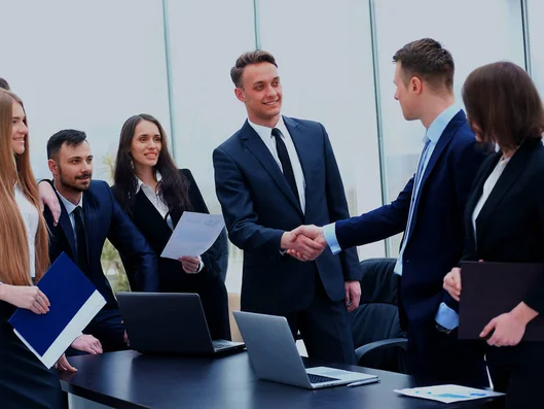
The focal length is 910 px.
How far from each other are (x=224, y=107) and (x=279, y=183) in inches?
192

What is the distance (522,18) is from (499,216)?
14.2ft

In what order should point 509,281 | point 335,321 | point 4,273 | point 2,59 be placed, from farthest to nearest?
point 2,59 → point 335,321 → point 4,273 → point 509,281

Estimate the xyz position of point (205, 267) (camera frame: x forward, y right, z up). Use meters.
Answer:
(4.17, -0.31, -0.29)

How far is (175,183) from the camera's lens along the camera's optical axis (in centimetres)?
425

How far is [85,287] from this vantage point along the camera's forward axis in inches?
111

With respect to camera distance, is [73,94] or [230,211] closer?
[230,211]

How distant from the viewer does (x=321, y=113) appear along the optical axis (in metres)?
7.97

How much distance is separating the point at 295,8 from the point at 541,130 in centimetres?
598

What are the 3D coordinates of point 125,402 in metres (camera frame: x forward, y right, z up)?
(2.48, -0.40, -0.54)

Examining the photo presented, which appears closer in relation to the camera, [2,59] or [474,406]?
[474,406]

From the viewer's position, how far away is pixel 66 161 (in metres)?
4.09

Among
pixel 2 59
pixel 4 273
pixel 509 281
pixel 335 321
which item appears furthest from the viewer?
pixel 2 59

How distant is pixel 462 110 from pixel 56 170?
80.1 inches

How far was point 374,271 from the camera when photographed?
14.2ft

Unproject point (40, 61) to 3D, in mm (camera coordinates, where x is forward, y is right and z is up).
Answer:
(7404, -1886, 1165)

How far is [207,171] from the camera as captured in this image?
8353 mm

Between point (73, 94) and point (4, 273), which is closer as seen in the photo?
point (4, 273)

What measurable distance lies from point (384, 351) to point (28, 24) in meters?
4.56

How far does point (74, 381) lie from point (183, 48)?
5746mm

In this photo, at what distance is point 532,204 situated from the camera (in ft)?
7.08

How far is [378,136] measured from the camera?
7.62 m

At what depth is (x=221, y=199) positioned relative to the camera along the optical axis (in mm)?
3627
